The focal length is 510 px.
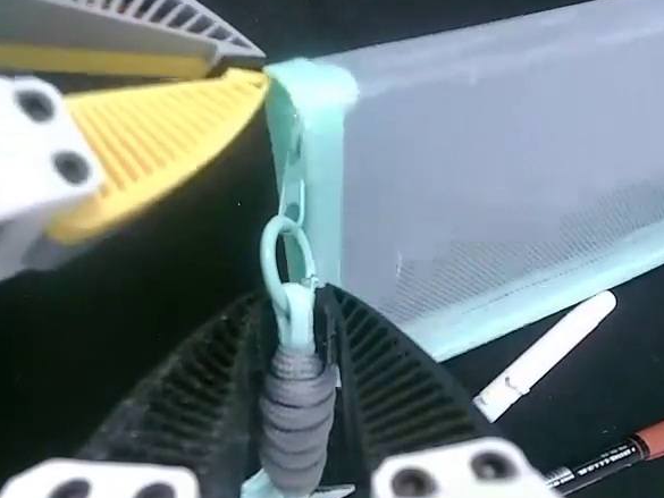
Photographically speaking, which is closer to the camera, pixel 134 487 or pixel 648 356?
pixel 134 487

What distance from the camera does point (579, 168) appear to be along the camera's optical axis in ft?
0.717

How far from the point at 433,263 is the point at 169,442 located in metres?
0.143

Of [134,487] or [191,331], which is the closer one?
[134,487]

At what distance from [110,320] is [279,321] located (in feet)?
0.329

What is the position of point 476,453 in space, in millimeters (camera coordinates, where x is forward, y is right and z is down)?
(78, 21, 30)

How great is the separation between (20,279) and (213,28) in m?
0.128

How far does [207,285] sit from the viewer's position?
203 mm

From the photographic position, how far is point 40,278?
19.2cm

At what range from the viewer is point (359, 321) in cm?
12.0

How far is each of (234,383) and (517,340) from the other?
0.166 meters

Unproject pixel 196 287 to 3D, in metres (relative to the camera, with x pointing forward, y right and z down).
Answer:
(0.202, -0.053, 0.015)

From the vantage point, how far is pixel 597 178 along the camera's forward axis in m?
0.225

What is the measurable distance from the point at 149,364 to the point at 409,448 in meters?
0.141

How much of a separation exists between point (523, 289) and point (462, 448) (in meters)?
0.169

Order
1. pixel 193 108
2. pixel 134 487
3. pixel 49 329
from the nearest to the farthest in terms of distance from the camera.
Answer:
pixel 134 487 → pixel 193 108 → pixel 49 329

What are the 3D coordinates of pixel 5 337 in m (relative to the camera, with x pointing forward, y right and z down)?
(0.189, -0.118, 0.032)

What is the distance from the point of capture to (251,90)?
120 millimetres

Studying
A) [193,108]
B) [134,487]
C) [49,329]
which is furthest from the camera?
[49,329]

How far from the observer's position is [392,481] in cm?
7.6

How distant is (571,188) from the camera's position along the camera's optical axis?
0.221 m

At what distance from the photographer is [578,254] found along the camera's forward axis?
0.782 feet

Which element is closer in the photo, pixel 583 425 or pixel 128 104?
pixel 128 104
